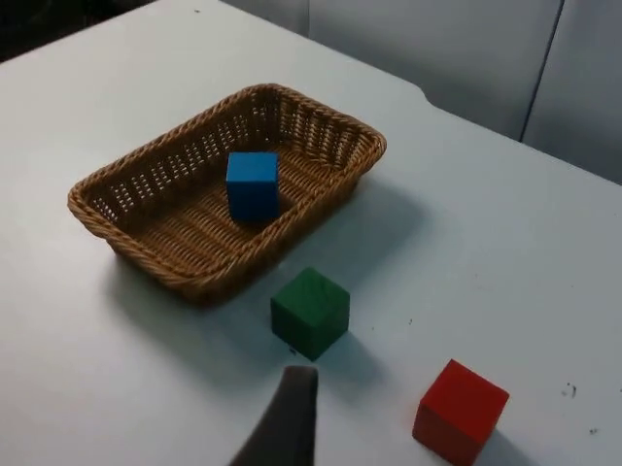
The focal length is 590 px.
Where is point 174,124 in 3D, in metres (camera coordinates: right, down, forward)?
(-0.173, -0.161, 0.760)

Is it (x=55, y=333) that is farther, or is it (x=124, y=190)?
(x=124, y=190)

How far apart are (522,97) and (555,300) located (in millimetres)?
336

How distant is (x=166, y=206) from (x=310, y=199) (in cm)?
17.2

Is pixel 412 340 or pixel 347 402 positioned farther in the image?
pixel 412 340

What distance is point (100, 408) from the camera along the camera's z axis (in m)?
0.482

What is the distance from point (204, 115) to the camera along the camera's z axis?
2.181ft

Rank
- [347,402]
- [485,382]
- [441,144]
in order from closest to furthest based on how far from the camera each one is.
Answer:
[485,382]
[347,402]
[441,144]

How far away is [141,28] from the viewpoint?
0.940 meters

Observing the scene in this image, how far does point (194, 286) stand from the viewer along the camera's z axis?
1.592 feet

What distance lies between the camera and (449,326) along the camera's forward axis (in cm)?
54.5

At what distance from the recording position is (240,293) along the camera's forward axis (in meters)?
0.568

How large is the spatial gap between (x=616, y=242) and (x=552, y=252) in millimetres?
74

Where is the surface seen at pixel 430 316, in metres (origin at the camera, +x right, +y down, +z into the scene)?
(0.112, 0.062, 0.554)

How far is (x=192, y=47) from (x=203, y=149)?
0.311 m

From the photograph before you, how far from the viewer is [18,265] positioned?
58.8 centimetres

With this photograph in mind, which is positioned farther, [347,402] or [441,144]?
[441,144]

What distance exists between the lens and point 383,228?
0.635 meters

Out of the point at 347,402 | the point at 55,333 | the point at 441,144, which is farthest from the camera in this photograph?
the point at 441,144

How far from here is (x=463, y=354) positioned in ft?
1.721

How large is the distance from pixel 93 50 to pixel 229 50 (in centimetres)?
20.0

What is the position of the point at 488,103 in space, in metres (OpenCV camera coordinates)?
(0.247, -0.204, 0.828)

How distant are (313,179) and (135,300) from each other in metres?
0.244
